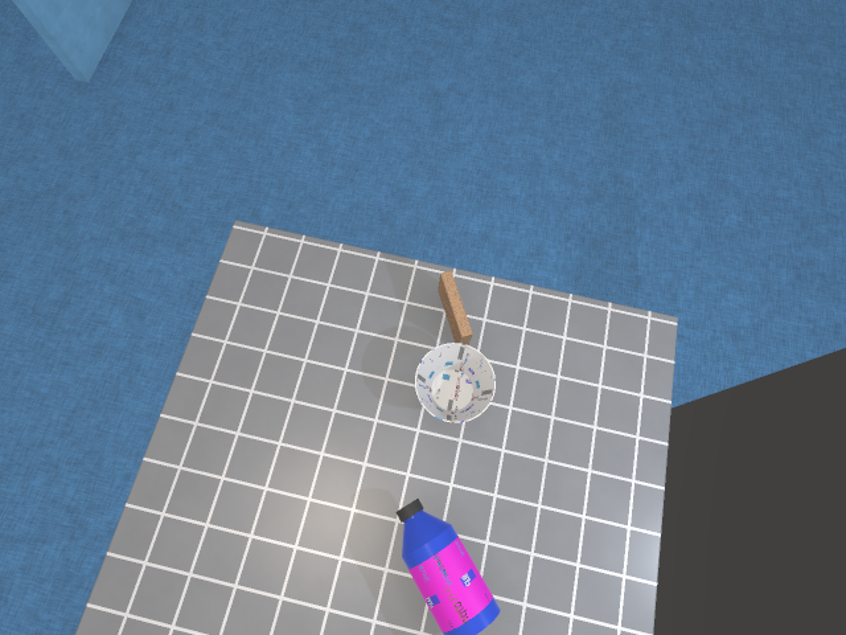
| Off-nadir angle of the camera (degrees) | 19 degrees |
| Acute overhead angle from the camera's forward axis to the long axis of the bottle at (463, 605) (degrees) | 35 degrees |
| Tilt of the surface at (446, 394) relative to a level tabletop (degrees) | 0 degrees |
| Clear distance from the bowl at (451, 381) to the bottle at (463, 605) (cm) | 9 cm |
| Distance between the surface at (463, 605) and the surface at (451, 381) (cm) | 26 cm |
